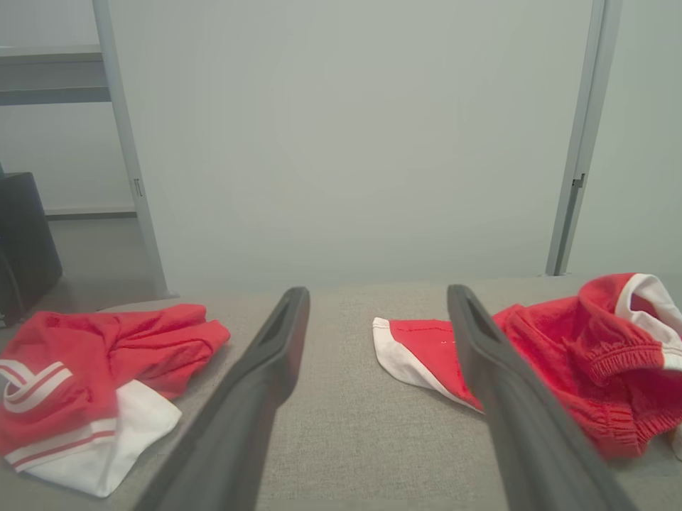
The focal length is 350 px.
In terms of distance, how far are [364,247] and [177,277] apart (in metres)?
0.444

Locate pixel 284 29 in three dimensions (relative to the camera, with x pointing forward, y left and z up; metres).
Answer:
(0.689, 0.106, 0.430)

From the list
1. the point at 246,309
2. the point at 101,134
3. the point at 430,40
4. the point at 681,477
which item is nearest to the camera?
the point at 681,477

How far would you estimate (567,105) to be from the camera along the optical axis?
2.416ft

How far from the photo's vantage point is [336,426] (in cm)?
27.8

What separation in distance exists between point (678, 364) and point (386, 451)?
0.208m

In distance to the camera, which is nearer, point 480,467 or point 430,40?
point 480,467

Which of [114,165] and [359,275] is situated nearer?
[359,275]

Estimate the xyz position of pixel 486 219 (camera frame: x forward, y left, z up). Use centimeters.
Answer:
(82.5, -35.6, 8.9)

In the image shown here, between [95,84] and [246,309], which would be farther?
[95,84]

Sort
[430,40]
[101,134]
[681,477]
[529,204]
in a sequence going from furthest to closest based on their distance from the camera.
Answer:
[101,134]
[529,204]
[430,40]
[681,477]

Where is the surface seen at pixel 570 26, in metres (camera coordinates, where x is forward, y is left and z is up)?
(0.682, -0.477, 0.484)

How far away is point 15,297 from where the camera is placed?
1298mm

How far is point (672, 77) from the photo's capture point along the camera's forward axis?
2.332ft

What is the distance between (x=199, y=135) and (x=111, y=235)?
1.935 meters

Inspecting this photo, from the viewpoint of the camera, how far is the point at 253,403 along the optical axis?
69mm

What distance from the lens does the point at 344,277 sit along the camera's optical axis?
865 millimetres

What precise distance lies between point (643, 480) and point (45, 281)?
1.932m

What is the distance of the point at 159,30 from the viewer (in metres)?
0.690

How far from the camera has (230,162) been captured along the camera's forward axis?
2.534 feet

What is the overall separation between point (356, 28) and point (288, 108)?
20.3cm

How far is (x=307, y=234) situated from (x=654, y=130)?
34.41 inches

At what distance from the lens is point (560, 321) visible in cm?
29.5
